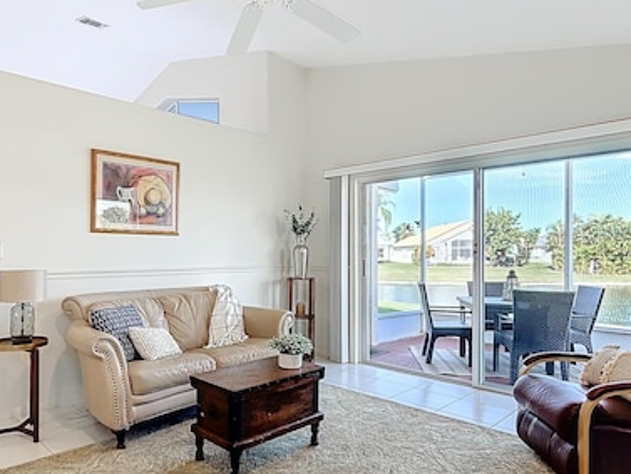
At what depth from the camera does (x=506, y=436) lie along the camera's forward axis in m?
3.46

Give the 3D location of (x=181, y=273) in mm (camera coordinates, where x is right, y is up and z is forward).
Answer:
(-1349, -372, 4629)

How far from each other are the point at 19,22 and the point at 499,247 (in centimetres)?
527

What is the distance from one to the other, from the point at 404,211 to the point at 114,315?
3.34m

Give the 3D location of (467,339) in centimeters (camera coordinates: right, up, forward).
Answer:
(152, -105, 508)

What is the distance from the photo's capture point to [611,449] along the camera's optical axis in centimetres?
264

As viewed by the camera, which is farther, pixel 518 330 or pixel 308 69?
pixel 308 69

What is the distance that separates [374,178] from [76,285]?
331cm

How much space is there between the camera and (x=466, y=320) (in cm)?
509

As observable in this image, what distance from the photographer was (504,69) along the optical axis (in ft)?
15.0

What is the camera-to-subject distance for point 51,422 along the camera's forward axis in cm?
334

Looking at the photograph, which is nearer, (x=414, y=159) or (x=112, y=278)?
(x=112, y=278)

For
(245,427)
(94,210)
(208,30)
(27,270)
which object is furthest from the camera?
(208,30)

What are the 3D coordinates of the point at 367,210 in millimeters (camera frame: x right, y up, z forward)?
(563, 298, 5673)

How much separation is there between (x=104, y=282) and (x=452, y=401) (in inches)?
126

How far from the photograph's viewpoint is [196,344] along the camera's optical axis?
404 cm

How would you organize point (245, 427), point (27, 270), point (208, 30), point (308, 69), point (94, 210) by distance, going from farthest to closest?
point (308, 69)
point (208, 30)
point (94, 210)
point (27, 270)
point (245, 427)

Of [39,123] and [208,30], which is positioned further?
[208,30]

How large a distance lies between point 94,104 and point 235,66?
7.28 ft

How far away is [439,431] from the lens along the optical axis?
350cm

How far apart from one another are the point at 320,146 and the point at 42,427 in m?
4.17

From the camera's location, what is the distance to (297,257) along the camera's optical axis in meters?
5.73

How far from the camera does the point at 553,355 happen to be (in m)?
3.46
